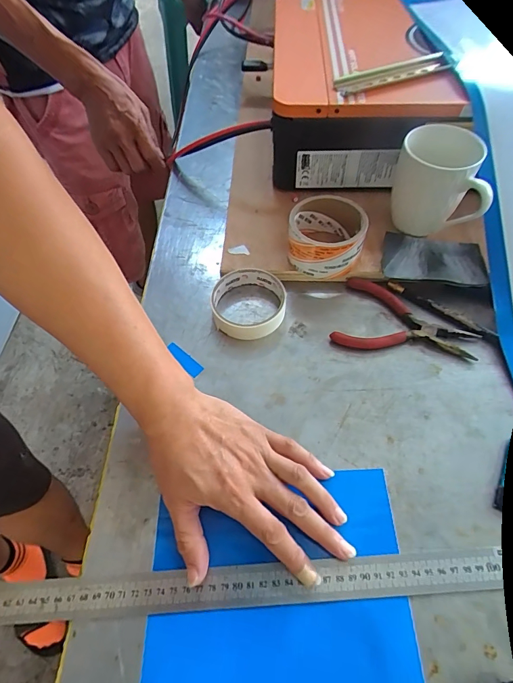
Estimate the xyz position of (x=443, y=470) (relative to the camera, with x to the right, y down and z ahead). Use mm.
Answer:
(166, 115, 342)

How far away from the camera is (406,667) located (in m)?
0.273

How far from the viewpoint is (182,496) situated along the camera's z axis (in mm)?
311

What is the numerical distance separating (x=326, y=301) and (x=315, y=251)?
67 mm

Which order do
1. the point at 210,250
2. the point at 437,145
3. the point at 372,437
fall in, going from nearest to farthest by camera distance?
the point at 372,437, the point at 437,145, the point at 210,250

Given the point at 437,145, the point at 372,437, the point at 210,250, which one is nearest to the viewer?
the point at 372,437

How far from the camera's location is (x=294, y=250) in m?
0.431

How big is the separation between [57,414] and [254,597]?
105.9cm

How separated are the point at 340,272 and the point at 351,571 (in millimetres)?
291

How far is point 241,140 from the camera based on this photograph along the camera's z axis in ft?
1.658

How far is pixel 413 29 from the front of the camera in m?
0.520

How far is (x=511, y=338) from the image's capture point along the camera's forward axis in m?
0.394

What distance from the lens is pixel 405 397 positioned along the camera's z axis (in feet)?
1.253

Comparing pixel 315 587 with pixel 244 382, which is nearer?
pixel 315 587

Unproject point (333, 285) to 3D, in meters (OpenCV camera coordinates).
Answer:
(0.092, -0.067, 0.463)

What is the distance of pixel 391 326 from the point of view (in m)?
0.423

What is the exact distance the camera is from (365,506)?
33.0cm

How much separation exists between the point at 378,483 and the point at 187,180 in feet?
1.590

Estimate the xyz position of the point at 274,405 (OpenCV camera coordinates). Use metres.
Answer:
(0.018, 0.063, 0.383)

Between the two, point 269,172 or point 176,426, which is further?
point 269,172

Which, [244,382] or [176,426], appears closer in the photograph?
[176,426]

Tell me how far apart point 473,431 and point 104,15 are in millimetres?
833

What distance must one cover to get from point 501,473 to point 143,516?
313 mm
